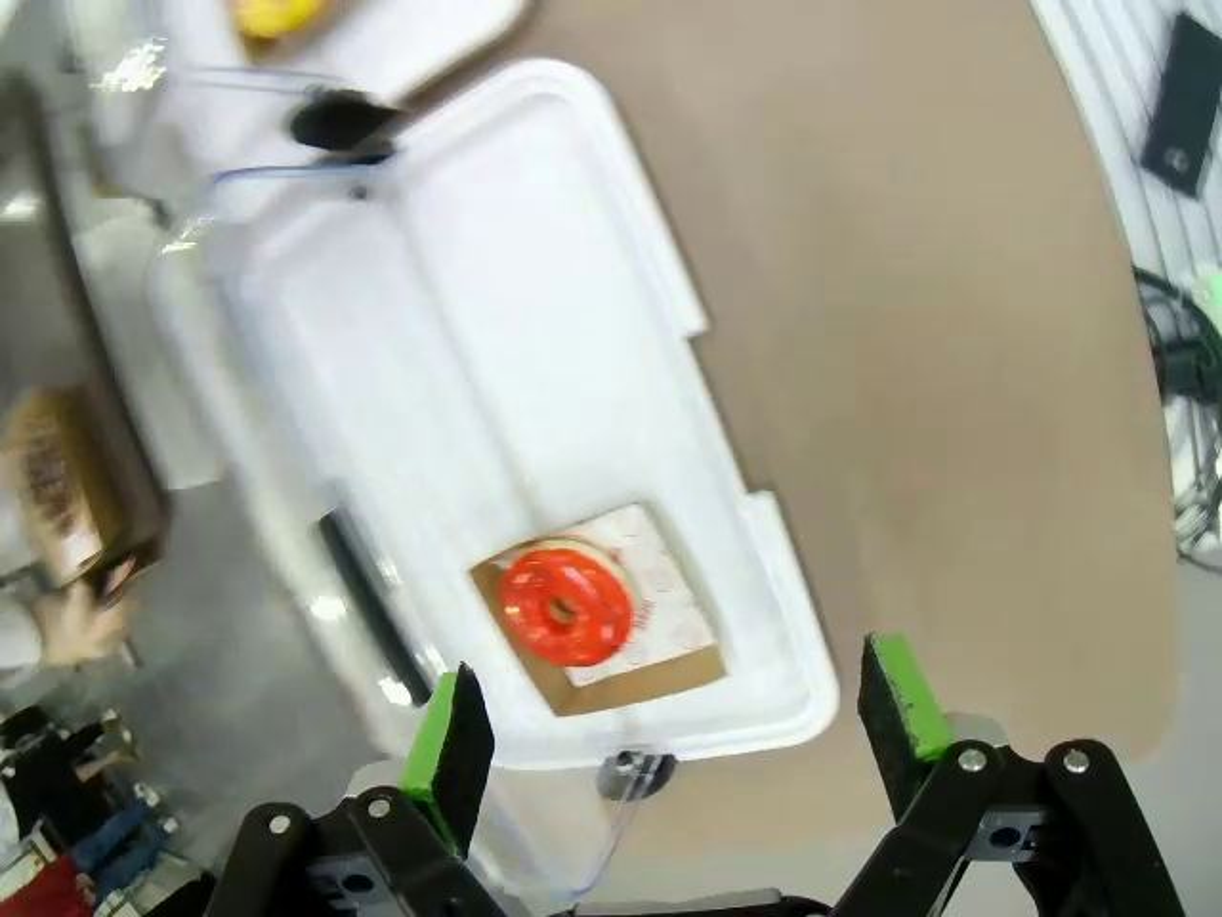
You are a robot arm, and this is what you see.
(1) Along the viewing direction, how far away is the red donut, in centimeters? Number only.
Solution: 44.4
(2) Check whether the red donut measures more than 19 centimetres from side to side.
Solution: No
